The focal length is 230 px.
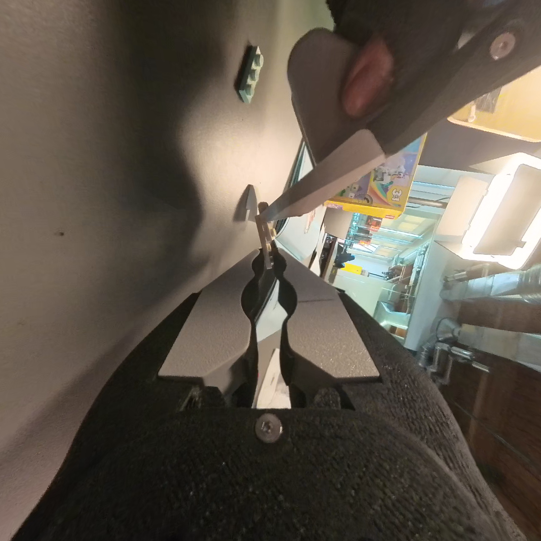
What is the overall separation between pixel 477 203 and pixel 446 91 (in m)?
0.829

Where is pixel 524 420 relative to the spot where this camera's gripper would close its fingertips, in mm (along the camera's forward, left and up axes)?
(2678, -3172, -1881)

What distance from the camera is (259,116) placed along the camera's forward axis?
0.141m

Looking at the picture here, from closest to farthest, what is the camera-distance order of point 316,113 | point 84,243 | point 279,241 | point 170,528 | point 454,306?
point 170,528, point 84,243, point 316,113, point 279,241, point 454,306

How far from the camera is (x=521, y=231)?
0.456 meters

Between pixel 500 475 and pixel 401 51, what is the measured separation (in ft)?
16.203

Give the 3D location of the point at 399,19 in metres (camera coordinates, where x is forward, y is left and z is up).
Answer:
(0.075, -0.043, 0.083)

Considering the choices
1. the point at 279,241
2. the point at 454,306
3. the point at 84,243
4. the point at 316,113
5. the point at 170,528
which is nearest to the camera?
the point at 170,528

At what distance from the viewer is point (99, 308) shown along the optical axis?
7.8 centimetres

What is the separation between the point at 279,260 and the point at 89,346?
86 millimetres

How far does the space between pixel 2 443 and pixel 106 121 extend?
0.093m

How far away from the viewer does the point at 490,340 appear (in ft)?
9.605

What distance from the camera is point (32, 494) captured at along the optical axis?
0.241 feet

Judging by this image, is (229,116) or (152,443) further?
(229,116)

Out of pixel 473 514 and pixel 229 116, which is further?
pixel 229 116

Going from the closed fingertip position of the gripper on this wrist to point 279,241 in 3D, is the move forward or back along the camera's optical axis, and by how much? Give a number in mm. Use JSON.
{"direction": "forward", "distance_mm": 92}

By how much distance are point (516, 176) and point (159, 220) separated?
24.78 inches

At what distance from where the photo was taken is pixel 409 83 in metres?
0.081

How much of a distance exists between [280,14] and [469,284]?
4718 mm

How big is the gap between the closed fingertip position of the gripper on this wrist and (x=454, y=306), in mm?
5691

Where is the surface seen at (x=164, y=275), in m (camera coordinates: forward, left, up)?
(0.102, 0.048, -0.002)

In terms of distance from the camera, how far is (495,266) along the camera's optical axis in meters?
3.585

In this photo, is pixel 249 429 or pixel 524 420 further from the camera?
pixel 524 420

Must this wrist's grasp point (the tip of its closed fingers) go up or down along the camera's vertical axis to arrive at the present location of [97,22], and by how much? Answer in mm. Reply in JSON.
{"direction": "up", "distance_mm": 48}

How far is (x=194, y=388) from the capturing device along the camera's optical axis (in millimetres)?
62

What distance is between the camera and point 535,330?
9.669 feet

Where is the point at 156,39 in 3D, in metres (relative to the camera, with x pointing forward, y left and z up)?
(0.071, 0.036, 0.072)
